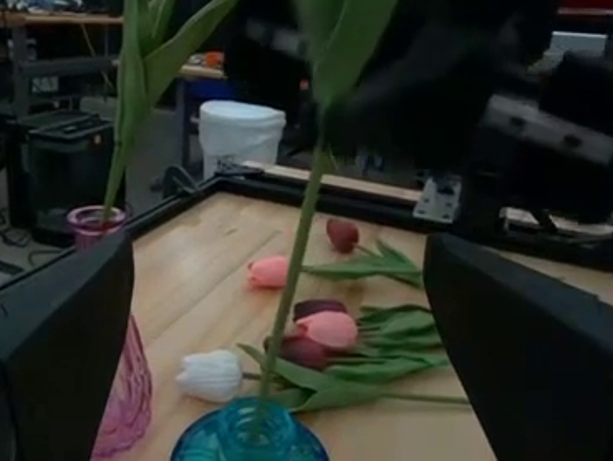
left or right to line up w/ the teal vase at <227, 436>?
left
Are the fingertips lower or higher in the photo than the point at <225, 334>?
higher
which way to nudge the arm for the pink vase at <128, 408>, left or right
left
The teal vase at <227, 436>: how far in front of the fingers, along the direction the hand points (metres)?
0.092 m
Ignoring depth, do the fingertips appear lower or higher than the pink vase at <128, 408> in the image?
higher
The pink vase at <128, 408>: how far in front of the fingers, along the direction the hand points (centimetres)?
16.8 cm
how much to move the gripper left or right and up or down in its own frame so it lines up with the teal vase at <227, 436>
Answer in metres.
left: 0.015 m and down: 0.145 m
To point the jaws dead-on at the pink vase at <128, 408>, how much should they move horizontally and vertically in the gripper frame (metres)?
left: 0.079 m and down: 0.203 m
